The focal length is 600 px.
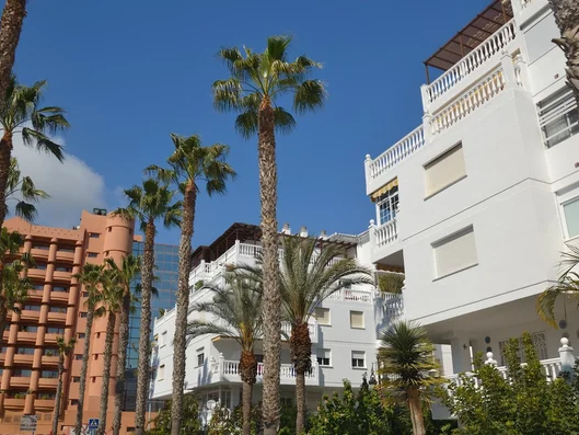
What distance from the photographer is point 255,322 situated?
31.1 m

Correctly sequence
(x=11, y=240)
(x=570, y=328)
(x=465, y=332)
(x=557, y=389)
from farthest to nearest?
(x=11, y=240) > (x=465, y=332) > (x=570, y=328) > (x=557, y=389)

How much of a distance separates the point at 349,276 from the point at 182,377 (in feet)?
51.1

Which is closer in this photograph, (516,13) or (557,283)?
(557,283)

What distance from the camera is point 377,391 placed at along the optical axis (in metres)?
20.2

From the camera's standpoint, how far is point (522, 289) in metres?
16.5

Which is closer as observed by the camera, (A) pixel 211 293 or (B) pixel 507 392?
(B) pixel 507 392

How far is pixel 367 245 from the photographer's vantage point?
40.7m

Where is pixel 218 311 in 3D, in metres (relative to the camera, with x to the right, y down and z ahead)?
(-3.85, 5.10, 32.33)

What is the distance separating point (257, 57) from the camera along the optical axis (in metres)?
20.5

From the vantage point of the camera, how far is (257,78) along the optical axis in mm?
20279

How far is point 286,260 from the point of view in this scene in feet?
79.3

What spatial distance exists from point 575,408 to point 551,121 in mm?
8487

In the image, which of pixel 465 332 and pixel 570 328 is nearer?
pixel 570 328

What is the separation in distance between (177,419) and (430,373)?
38.9ft

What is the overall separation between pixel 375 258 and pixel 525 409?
11208mm

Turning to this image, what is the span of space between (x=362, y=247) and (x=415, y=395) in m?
23.9

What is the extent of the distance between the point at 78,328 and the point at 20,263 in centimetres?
3262

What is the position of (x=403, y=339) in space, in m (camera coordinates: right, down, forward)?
(3.36, 3.59, 17.76)

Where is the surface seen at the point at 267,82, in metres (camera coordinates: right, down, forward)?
(-0.74, -4.55, 20.21)

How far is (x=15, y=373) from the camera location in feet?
217

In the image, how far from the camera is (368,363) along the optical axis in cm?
3755

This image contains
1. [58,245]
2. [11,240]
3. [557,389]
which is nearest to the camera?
[557,389]
